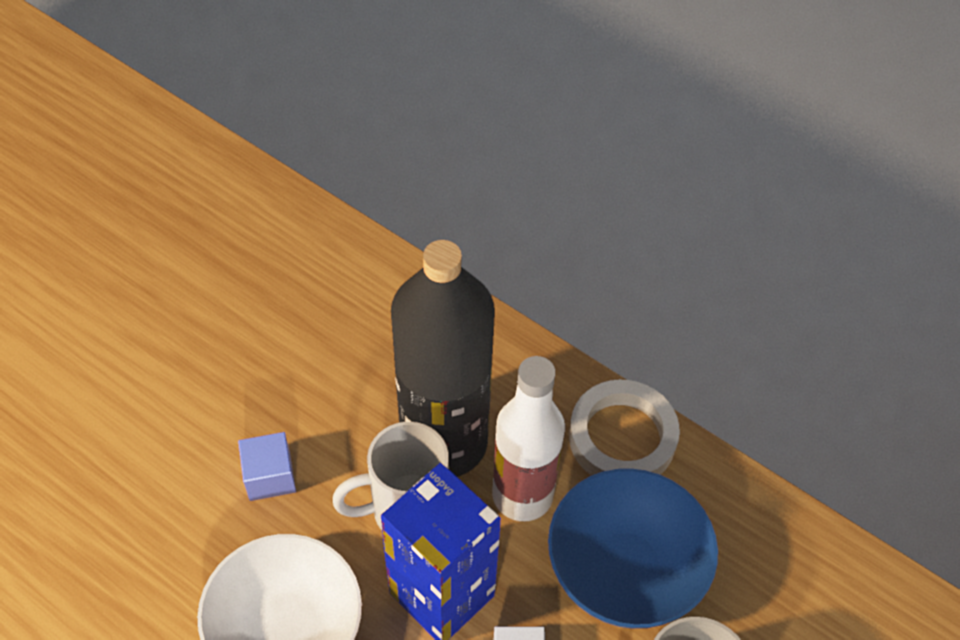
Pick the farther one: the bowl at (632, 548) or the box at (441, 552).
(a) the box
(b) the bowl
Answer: (b) the bowl
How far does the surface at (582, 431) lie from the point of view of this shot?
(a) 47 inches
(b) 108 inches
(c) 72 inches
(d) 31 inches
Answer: (a) 47 inches
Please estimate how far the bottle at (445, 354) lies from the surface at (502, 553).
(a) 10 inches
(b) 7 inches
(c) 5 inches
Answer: (a) 10 inches
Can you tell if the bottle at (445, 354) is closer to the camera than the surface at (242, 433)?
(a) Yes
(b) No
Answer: (a) Yes
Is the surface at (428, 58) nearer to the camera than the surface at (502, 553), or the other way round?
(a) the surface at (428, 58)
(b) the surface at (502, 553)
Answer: (b) the surface at (502, 553)
